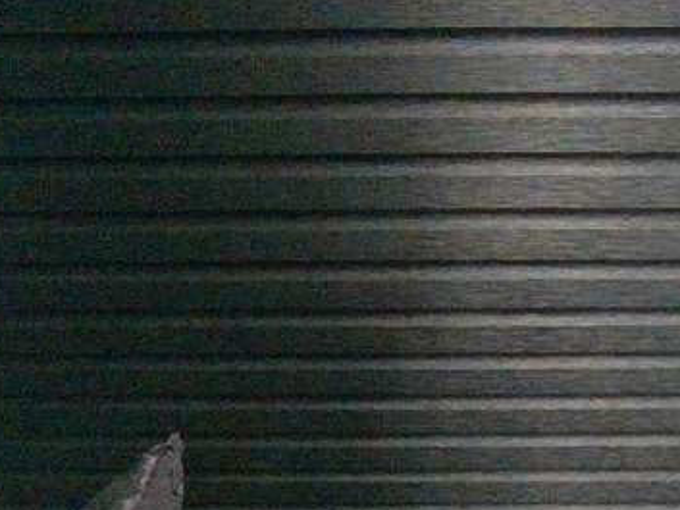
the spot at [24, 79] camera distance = 280 mm
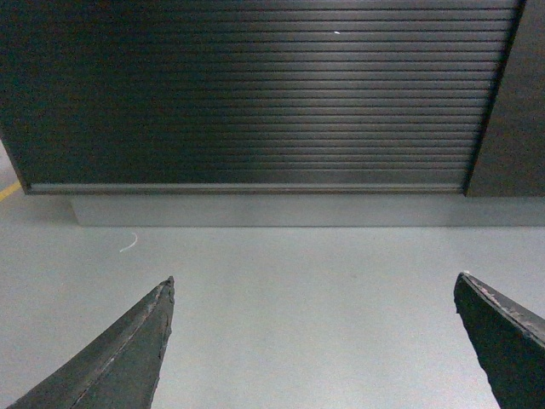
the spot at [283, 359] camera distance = 737 mm
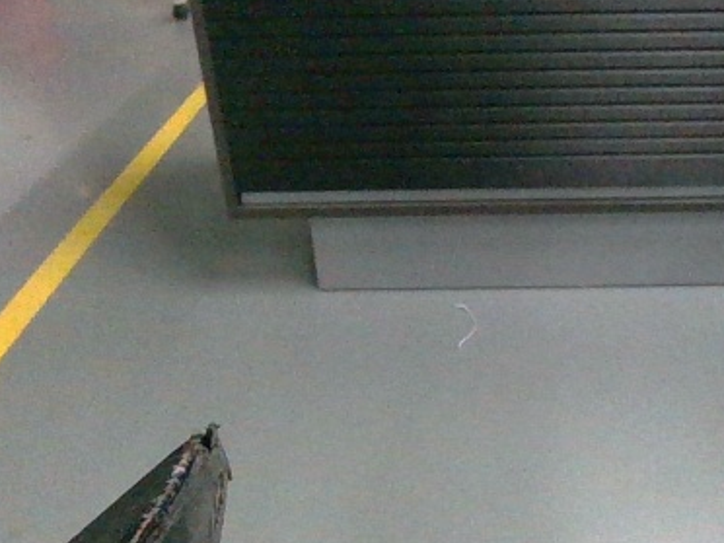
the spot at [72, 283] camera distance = 1253 mm
